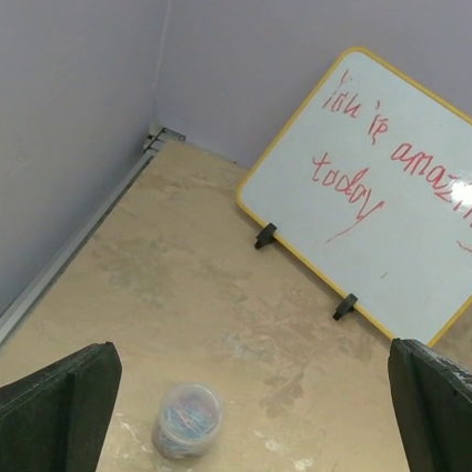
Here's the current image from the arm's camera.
Question: Is the jar seen at (186,420) more than 3.5 centimetres wide, edge to edge? Reply YES or NO.
Answer: YES

